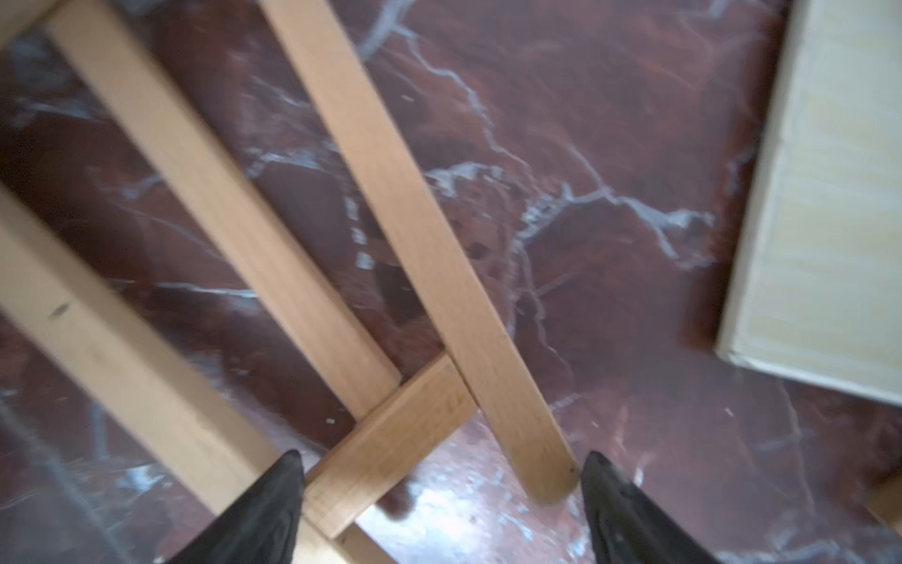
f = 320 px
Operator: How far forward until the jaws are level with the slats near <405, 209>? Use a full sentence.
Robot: The approach-axis offset between the TCP and the slats near <405, 209> is 4.3 cm.
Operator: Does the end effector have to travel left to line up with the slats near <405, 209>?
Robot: Yes
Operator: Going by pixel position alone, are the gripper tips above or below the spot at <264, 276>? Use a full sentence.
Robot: In the picture, the gripper tips are below the spot at <264, 276>.
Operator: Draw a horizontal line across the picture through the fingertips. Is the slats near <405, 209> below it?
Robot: No.
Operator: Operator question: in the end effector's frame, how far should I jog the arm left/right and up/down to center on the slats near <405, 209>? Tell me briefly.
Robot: Go 1.3 cm to the left and 6.1 cm up.
